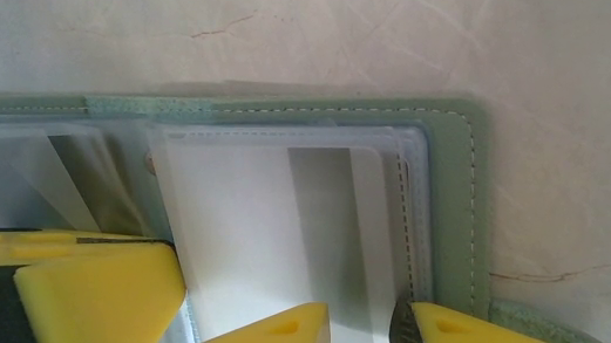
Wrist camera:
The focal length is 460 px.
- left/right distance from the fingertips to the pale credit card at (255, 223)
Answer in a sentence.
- With respect to the gripper tips, the lateral displacement of the pale credit card at (255, 223) is 2.6 centimeters left.
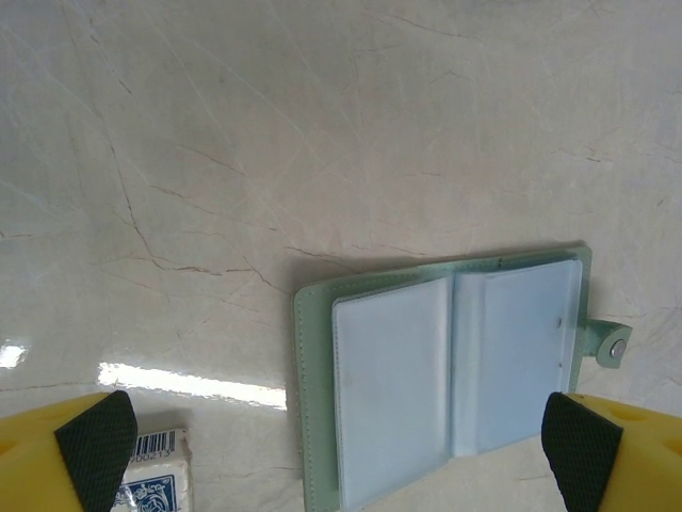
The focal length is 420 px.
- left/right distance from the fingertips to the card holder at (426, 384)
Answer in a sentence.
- With respect to the gripper tips, the lateral displacement of the card holder at (426, 384) is 4.1 centimeters right.
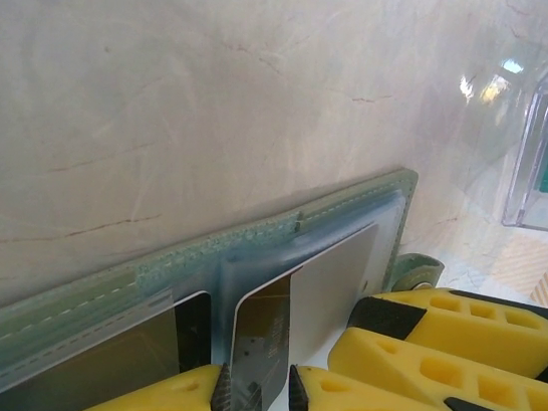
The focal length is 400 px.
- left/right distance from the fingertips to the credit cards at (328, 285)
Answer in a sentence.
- With respect to the gripper tips, the lateral displacement of the credit cards at (328, 285) is 2.1 centimeters right.
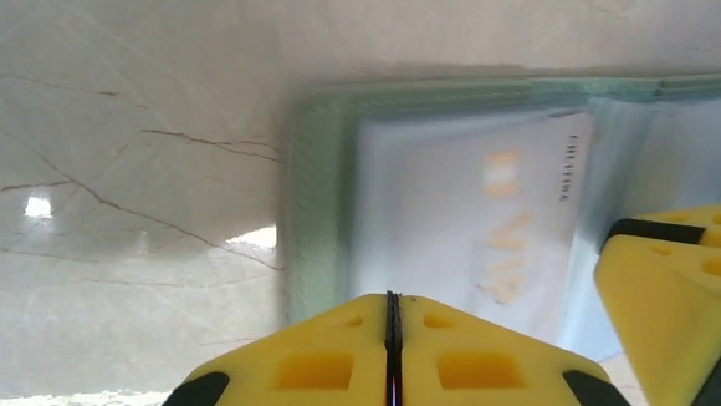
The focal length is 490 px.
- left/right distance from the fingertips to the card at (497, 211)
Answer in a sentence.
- With respect to the gripper tips, the lateral displacement of the card at (497, 211) is 2.7 centimeters right.
